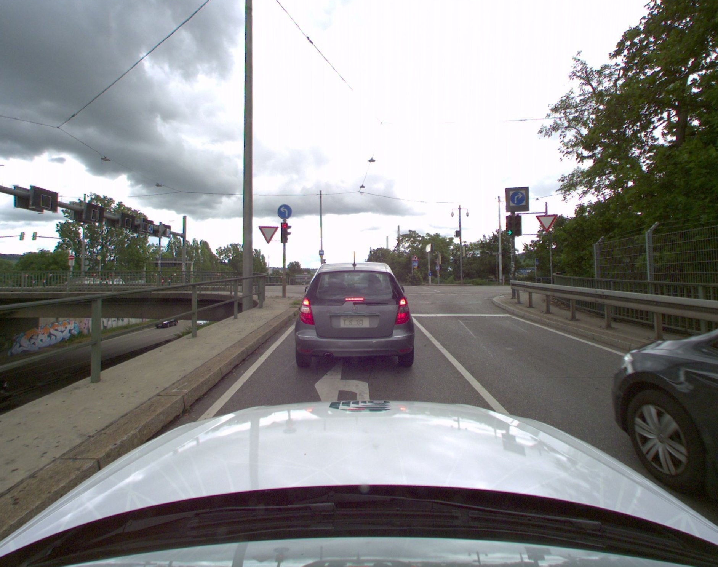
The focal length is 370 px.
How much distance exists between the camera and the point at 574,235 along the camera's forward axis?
16.4 meters

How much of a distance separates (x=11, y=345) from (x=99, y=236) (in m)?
39.9

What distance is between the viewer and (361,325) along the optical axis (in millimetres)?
5174

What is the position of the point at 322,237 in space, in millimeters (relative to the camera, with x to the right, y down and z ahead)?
(-4589, -5788, 46297)

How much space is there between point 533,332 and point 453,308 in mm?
4638

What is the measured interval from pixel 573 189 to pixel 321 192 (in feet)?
104

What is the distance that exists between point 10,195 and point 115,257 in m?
61.1

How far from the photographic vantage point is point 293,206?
15.3 m

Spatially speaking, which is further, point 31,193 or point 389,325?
point 31,193

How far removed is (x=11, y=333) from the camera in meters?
36.3

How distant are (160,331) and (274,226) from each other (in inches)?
1811

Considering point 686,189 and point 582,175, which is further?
point 582,175

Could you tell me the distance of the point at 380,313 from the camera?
17.0 ft

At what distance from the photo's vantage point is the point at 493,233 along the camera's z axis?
166ft

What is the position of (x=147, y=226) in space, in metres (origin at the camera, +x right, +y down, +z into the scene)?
(-18.96, -5.13, 32.68)

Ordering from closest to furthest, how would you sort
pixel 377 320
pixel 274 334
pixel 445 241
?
pixel 377 320, pixel 274 334, pixel 445 241

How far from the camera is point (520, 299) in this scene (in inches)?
575

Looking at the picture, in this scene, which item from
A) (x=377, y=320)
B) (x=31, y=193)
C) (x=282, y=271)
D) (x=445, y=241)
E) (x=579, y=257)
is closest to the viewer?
(x=377, y=320)

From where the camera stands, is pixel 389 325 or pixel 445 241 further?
pixel 445 241

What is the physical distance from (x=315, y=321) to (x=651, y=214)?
10406mm

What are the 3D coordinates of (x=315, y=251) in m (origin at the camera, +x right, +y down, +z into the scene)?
(-5.07, -3.79, 43.39)

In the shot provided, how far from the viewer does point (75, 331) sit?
45.8 m

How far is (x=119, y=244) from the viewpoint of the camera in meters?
74.8
